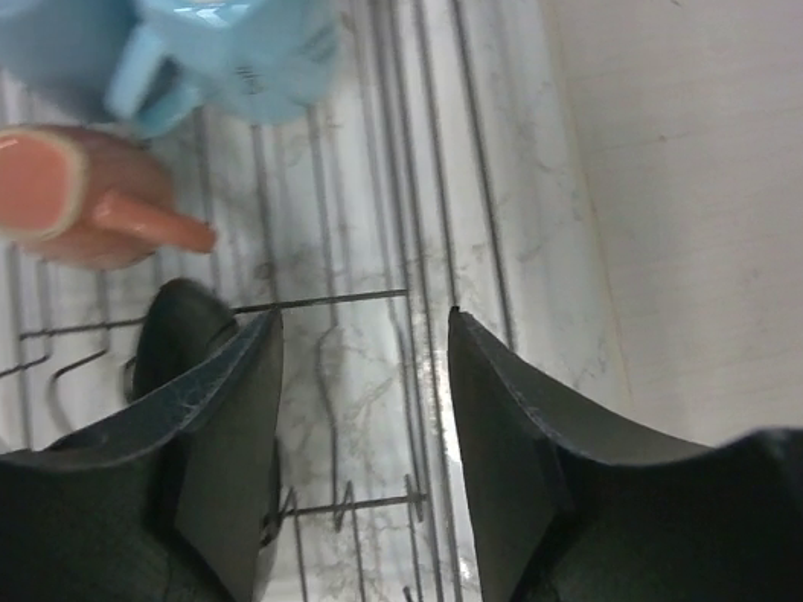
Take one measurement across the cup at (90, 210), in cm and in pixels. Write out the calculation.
Physical size ≈ 5.7 cm
Edge pixels: (77, 264), (109, 135)
Size in the image = √((109 − 77)² + (264 − 135)²) = 133 px
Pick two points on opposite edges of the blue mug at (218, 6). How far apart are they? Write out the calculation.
Physical size ≈ 7.7 cm
Edge pixels: (139, 6), (331, 6)
Size in the image = 331 − 139 = 192 px
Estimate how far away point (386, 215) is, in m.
0.341
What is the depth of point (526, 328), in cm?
34.2
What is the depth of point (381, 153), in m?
0.342
